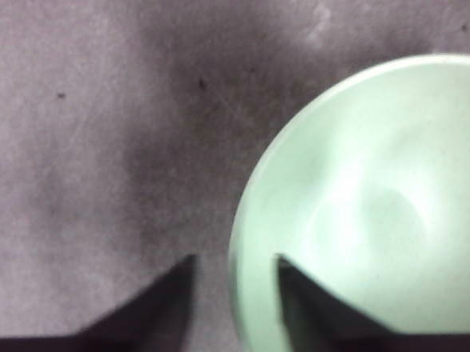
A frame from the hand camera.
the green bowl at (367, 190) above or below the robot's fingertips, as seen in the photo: above
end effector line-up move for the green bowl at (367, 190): right 2.7 inches / up 0.3 inches
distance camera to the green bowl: 7.4 inches
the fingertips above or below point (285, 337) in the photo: above
